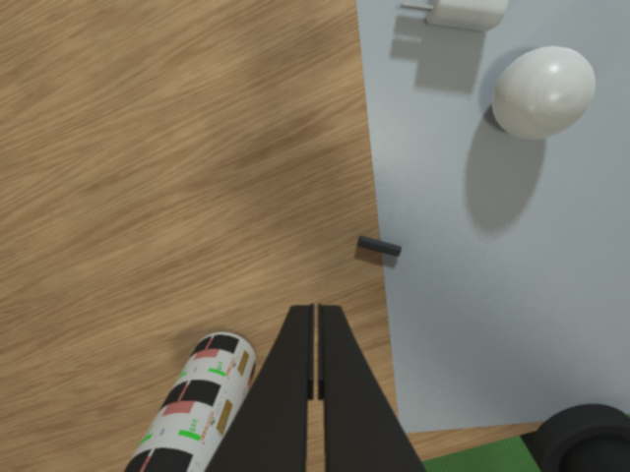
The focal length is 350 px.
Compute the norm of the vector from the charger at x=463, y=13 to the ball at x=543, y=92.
6.2 cm
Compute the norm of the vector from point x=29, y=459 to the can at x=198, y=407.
28.1 cm
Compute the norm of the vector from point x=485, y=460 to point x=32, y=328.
168.6 cm
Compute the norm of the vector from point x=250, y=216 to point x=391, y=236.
10.6 cm
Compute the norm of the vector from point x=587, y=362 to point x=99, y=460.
45.9 cm
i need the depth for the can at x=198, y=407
21.5 cm
